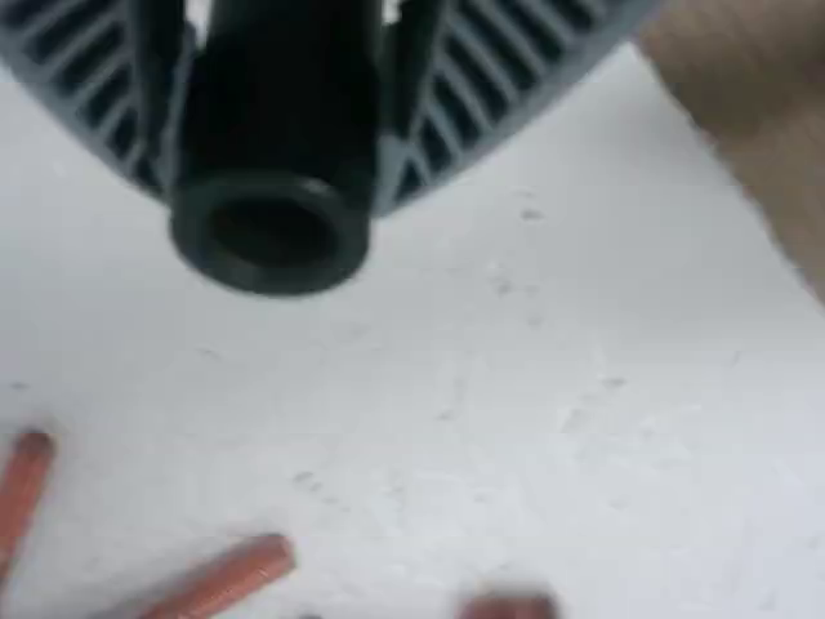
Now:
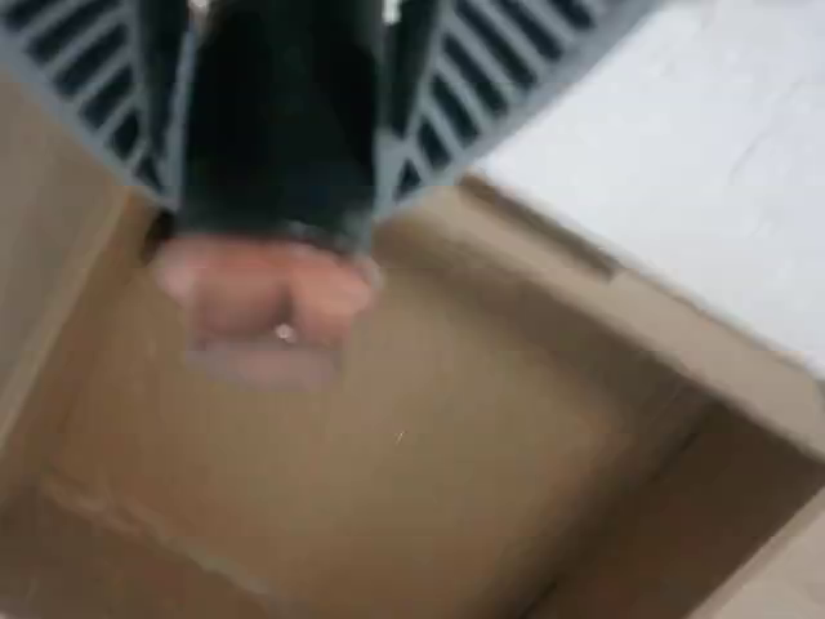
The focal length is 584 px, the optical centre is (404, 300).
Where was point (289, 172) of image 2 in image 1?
moved
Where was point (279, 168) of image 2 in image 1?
moved
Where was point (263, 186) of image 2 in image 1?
moved
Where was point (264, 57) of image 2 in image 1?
moved
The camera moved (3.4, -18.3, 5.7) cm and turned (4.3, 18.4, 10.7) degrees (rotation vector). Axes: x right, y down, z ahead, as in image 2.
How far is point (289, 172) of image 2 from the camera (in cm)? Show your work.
Match in image 1: it moved, so can't triangulate
Depth ≈ 7.6 cm
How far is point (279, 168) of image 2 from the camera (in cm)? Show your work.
Match in image 1: it moved, so can't triangulate
Depth ≈ 7.6 cm
